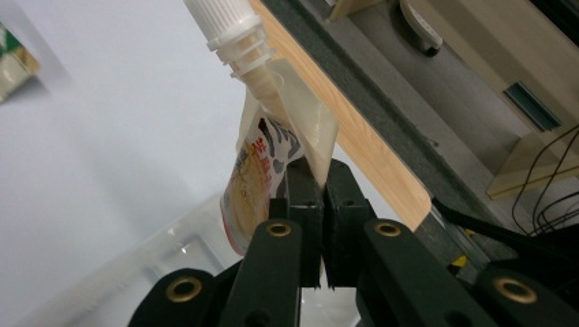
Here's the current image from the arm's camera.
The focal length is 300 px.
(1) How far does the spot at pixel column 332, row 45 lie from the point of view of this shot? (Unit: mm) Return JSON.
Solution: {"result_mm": 1443}
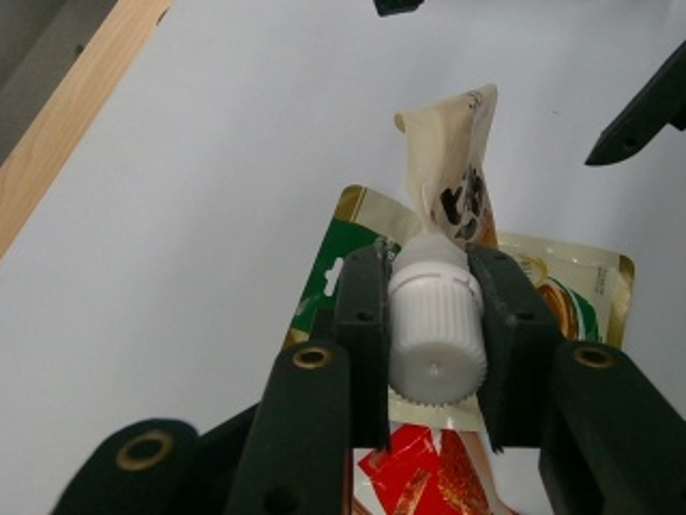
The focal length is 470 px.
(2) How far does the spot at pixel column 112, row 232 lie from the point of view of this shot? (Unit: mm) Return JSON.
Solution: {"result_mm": 355}
